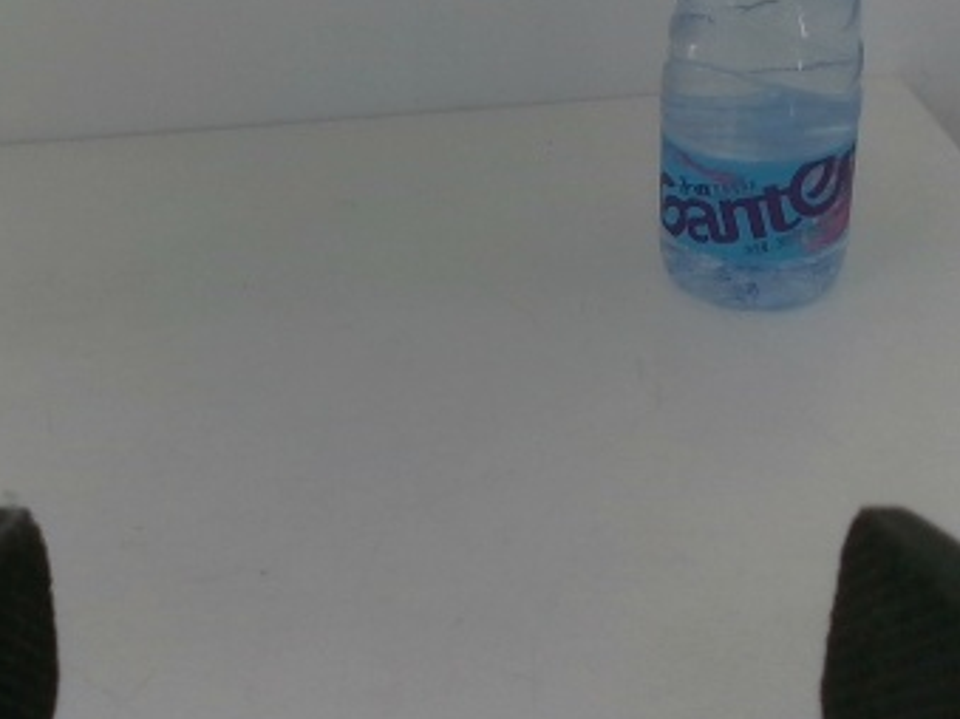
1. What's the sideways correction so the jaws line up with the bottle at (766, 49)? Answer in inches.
5 in right
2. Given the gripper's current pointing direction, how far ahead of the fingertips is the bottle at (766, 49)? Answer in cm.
roughly 30 cm
